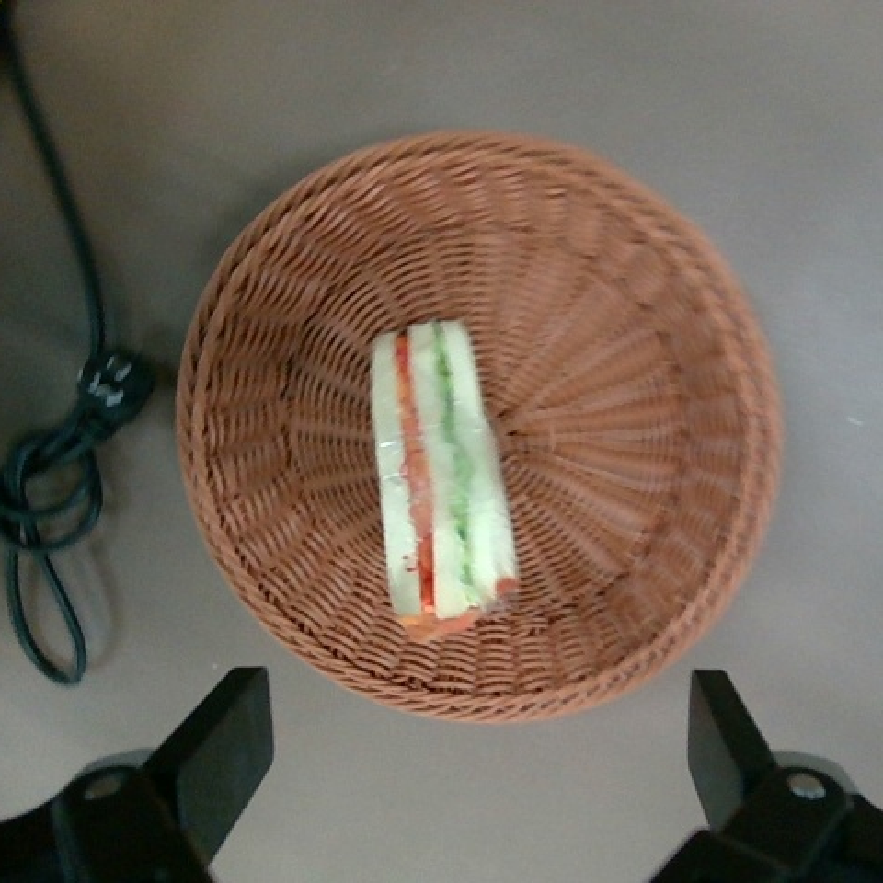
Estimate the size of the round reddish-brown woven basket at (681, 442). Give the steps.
True size ≈ 29.3 cm
Edges: (177, 407), (779, 447)
Apparent size = √((779 - 177)² + (447 - 407)²) = 603 px
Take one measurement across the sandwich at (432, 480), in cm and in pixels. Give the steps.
True size ≈ 5.5 cm
Edges: (379, 488), (501, 470)
Apparent size = √((501 - 379)² + (488 - 470)²) = 123 px
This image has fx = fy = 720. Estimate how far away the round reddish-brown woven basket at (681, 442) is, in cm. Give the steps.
Depth = focal length × true size / apparent size = 720 × 29.3 / 603 = 35.0 cm
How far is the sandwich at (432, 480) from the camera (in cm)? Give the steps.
Depth = focal length × true size / apparent size = 720 × 5.5 / 123 = 32.2 cm
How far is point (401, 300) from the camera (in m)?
0.370
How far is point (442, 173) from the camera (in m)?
0.323
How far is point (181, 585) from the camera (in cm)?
43.7
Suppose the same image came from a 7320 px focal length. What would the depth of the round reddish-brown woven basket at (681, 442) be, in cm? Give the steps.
Depth = focal length × true size / apparent size = 7320 × 29.3 / 603 = 355.7 cm
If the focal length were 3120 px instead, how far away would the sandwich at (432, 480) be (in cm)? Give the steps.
Depth = focal length × true size / apparent size = 3120 × 5.5 / 123 = 139.5 cm
